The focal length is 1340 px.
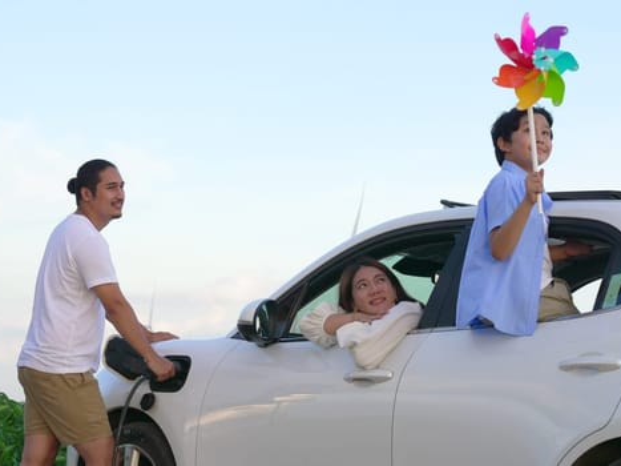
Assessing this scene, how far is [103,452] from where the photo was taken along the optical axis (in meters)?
5.90

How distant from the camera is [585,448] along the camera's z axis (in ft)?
15.0

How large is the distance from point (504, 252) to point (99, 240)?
1838 mm

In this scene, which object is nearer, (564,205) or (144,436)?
(564,205)

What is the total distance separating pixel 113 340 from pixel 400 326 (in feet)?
5.85

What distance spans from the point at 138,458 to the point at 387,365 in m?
1.66

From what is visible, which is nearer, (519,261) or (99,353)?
(519,261)

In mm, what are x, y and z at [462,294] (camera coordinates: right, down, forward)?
(588, 240, 5213)

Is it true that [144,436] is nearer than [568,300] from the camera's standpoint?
No

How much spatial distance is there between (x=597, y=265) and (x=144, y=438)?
8.07 ft

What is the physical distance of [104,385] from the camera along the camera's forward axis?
21.7 ft

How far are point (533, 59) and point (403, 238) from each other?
97 cm

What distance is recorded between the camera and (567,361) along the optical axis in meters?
4.69

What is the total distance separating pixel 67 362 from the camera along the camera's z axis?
5847 millimetres

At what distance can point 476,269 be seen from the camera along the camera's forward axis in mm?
5214

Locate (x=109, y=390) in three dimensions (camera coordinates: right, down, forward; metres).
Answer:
(-0.98, 0.77, 6.56)

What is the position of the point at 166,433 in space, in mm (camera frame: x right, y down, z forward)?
(-667, 930, 6220)

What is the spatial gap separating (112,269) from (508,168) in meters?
1.76

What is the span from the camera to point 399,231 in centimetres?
567

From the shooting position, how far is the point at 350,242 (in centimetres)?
586

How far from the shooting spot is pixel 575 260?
17.0 feet
